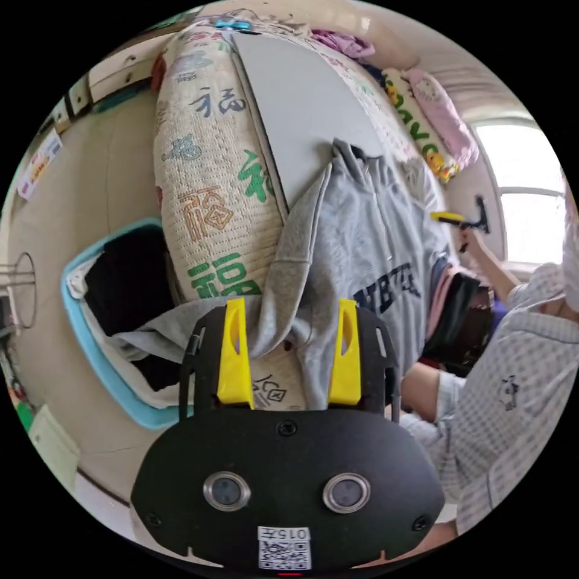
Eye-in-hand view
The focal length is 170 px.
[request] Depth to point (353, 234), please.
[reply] 11.5in
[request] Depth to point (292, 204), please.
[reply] 9.4in
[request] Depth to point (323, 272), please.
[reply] 10.1in
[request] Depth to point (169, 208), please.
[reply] 7.4in
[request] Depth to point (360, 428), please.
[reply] 1.7in
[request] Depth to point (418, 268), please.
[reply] 16.6in
